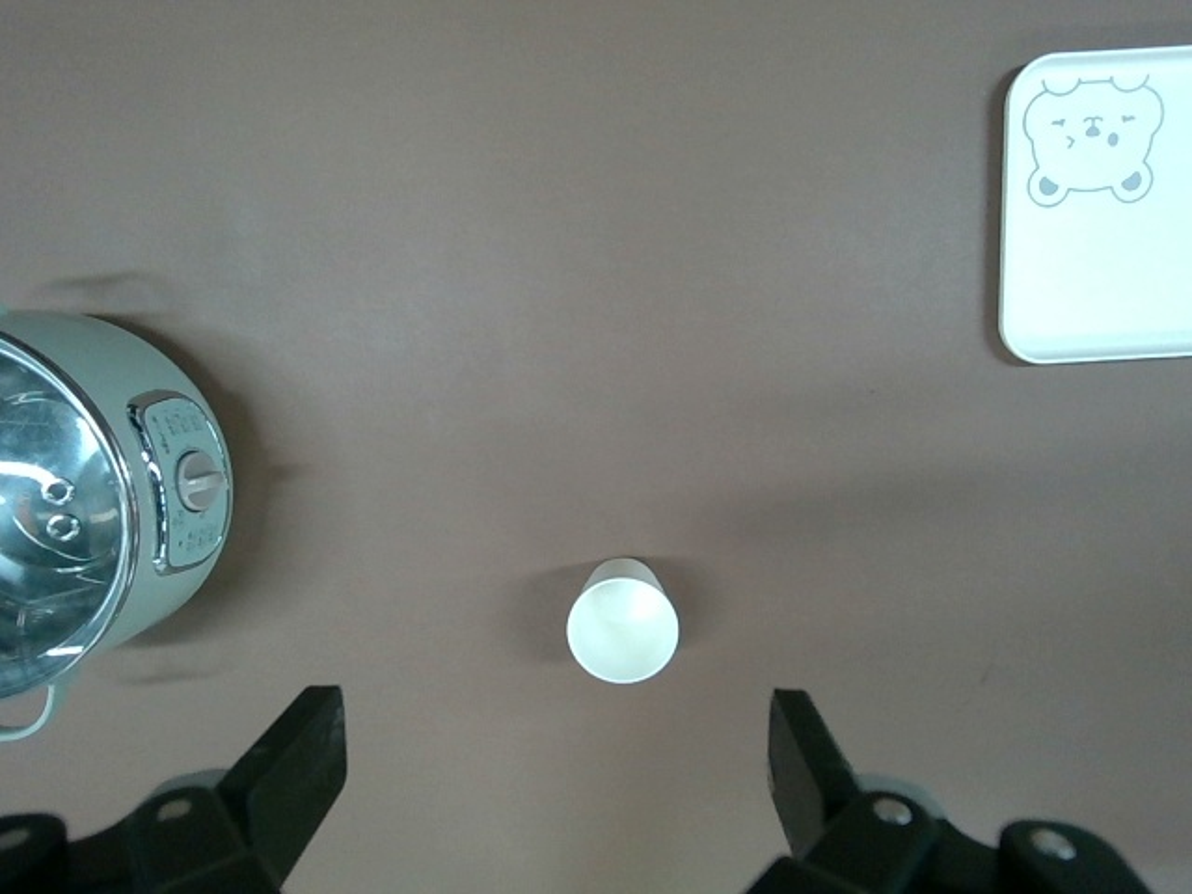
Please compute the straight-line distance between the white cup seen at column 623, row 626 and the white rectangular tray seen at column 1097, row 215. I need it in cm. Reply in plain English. distance from the white cup seen at column 623, row 626 to the white rectangular tray seen at column 1097, row 215 is roughly 46.8cm
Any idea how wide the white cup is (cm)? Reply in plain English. The real width of the white cup is roughly 7.4cm.
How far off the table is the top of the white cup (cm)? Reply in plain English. Measured up from the table, the highest point of the white cup is at 8.7cm.
